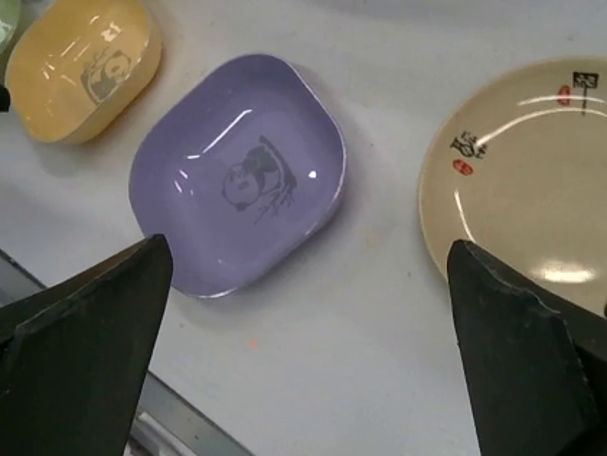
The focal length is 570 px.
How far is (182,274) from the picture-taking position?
364 millimetres

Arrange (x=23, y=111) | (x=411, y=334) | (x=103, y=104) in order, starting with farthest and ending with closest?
(x=23, y=111) → (x=103, y=104) → (x=411, y=334)

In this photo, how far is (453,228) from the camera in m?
0.307

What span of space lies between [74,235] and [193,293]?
15.8 cm

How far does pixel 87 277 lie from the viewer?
11.3 cm

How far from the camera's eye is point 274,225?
36.9cm

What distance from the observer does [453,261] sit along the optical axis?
0.146 m

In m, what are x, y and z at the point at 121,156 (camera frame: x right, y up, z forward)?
(-0.144, 0.057, 0.453)

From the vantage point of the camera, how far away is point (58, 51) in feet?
1.663

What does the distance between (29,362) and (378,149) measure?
0.942 feet

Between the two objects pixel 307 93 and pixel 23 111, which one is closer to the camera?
pixel 307 93

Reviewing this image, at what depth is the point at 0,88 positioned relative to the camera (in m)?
0.355

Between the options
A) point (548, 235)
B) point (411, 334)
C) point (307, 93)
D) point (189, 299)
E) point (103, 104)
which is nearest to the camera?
point (548, 235)

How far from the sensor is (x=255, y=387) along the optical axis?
0.347 metres

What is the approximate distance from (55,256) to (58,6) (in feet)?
0.727

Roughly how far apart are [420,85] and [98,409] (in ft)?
0.949

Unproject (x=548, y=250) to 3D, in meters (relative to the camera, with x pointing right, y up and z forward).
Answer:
(0.126, -0.011, 0.284)

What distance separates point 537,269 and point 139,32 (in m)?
0.376

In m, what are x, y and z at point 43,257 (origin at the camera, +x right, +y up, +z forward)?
(-0.207, -0.023, 0.463)

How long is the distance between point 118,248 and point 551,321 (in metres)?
0.383

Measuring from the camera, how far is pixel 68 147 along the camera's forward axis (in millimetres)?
485

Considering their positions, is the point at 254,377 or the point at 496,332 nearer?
the point at 496,332

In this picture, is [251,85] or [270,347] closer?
[270,347]
